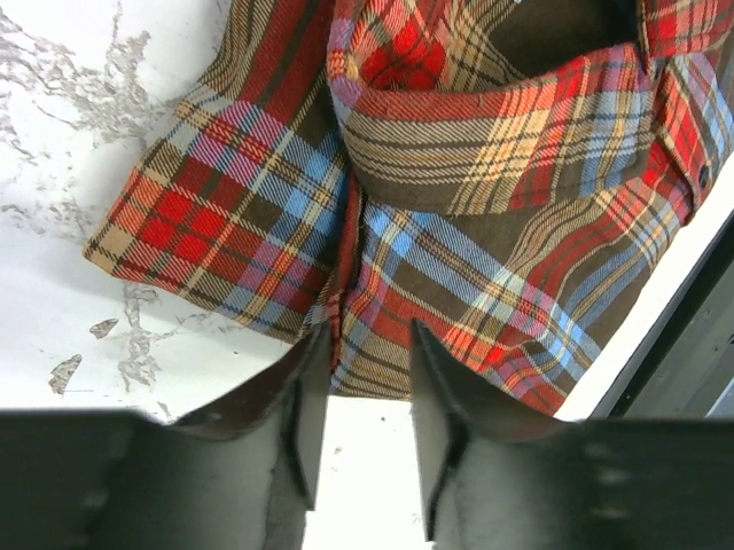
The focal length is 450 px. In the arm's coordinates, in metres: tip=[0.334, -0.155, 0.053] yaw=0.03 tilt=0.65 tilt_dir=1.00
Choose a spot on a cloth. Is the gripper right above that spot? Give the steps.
Cloth: at (483, 171)
Where the gripper would land: (360, 324)
Error right in the picture ≈ 0.037 m
Error up in the picture ≈ 0.051 m
Picture right, in the arm's axes = (cos(yaw), sin(yaw)) = (cos(0.03), sin(0.03)) = (1.000, 0.030)
Picture up, in the arm's axes = (-sin(yaw), cos(yaw)) = (-0.030, 1.000)
Move = error right * picture right + error up * picture up = 0.037 * (1.000, 0.030) + 0.051 * (-0.030, 1.000) = (0.035, 0.052) m
Goal = tip + move = (0.334, -0.155) + (0.035, 0.052) = (0.369, -0.103) m
Length of the move = sqrt(0.035^2 + 0.052^2) = 0.063 m
Lined up (within 0.02 m)? 0.063 >= 0.02, so no
